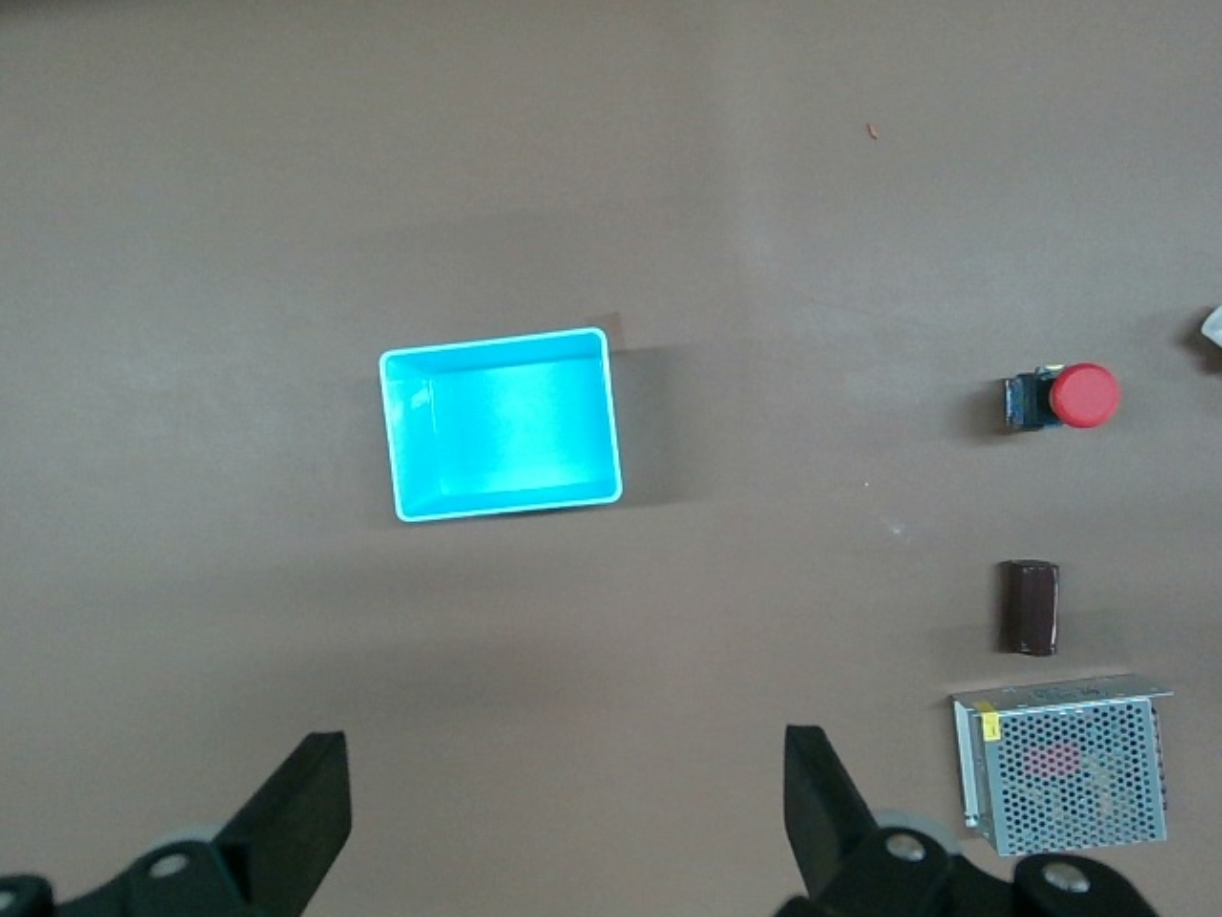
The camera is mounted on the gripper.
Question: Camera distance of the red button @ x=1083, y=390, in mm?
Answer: 436 millimetres

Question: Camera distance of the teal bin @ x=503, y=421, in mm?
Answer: 530 millimetres

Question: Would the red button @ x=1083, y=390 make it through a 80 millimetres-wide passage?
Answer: yes

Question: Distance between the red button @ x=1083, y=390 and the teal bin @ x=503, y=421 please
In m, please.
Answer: 0.371 metres

